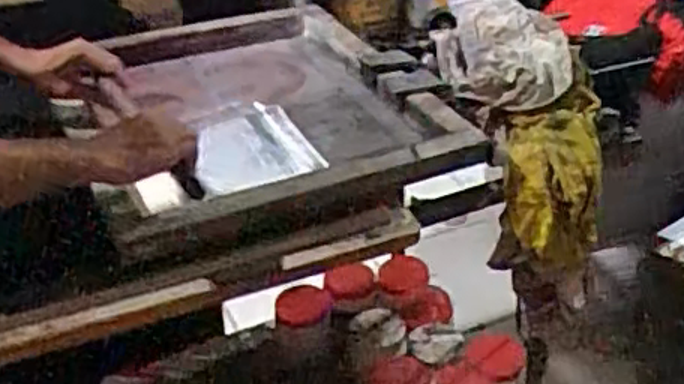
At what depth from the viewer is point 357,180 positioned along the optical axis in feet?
3.662

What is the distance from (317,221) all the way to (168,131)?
8.10 inches

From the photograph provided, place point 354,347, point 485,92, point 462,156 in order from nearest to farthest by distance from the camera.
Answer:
point 462,156
point 485,92
point 354,347

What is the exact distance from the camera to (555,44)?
1.300 metres

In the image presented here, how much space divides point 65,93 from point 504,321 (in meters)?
1.179

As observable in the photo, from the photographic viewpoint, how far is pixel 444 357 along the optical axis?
150.5cm

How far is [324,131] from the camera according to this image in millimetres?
1355

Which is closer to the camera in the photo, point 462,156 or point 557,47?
point 462,156

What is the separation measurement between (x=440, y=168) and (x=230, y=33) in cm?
65.6

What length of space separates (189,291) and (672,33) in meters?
1.210

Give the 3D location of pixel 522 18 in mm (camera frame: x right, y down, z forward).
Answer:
(302, -289, 1405)

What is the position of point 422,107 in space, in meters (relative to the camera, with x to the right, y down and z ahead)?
(0.121, -0.126, 1.269)

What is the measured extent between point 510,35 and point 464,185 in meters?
0.358

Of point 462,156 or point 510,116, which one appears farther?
point 510,116

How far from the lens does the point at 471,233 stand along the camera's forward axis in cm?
211.2

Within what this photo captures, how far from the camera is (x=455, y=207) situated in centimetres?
120.3

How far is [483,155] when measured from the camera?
1.127 metres

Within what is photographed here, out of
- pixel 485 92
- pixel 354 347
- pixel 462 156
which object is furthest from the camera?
pixel 354 347

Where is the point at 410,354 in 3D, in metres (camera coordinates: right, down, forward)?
(0.123, 0.288, 1.514)

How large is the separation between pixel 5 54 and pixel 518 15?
0.776m

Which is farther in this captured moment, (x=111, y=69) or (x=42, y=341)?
(x=111, y=69)

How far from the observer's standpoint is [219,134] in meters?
1.379

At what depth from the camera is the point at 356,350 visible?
159.2 centimetres
